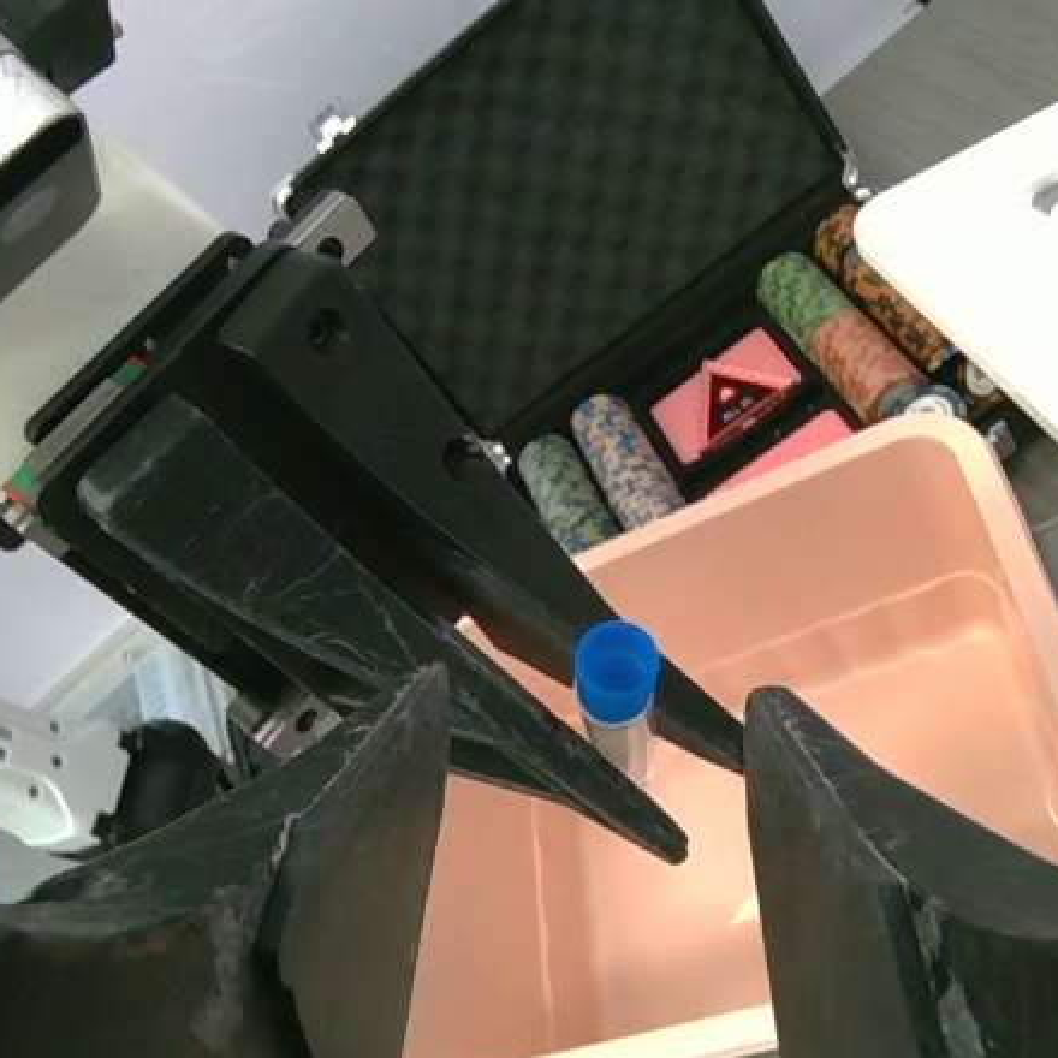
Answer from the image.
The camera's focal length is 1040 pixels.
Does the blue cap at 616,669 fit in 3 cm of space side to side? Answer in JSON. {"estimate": true}
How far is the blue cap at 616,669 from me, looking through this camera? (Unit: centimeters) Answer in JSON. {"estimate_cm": 15.9}
